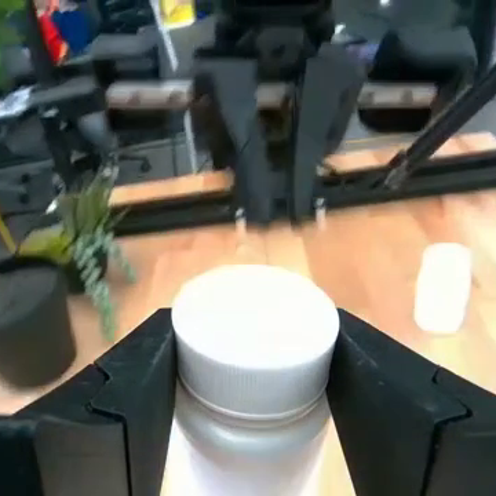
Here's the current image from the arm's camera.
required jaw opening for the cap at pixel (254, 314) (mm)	31
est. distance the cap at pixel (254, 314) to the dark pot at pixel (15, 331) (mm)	330
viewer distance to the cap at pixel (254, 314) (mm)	94
